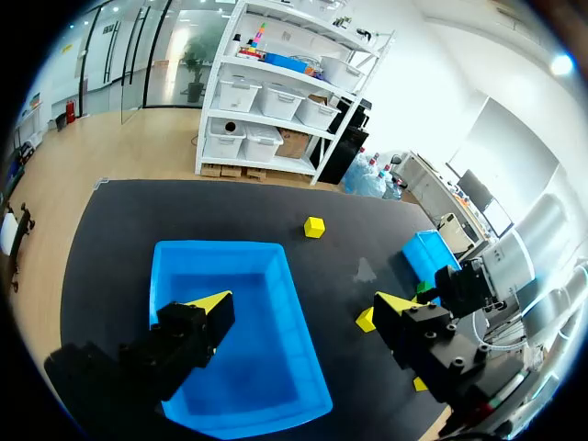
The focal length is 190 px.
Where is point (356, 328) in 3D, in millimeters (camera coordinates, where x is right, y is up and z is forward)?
(92, -179, 291)

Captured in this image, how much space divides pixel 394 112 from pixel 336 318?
2.716m

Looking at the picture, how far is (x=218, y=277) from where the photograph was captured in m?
0.260

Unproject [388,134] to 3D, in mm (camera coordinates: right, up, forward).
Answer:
(1209, 1275, 2344)

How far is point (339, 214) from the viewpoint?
0.491 metres

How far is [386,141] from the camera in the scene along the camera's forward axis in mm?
2422

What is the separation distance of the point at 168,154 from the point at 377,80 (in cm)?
240.2

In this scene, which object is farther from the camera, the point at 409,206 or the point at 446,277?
the point at 409,206

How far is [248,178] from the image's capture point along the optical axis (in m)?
1.592

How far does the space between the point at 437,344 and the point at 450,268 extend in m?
0.292

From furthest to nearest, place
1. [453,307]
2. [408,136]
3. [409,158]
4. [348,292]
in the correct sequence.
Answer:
1. [409,158]
2. [408,136]
3. [348,292]
4. [453,307]

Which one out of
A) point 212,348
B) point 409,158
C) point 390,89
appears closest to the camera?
point 212,348

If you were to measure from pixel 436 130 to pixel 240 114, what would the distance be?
3.052m

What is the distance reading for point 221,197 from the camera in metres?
0.367

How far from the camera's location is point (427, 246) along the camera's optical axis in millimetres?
559

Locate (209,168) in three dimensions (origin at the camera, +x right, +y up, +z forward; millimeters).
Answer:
(-765, 456, 1401)

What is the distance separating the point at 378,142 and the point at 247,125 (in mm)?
1873

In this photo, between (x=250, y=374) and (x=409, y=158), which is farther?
(x=409, y=158)

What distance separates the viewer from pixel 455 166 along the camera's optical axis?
2734 mm

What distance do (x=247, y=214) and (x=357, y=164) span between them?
1.771 metres

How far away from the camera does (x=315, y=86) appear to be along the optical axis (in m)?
1.497

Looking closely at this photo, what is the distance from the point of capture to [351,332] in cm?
28.3

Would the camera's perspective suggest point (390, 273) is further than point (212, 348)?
Yes
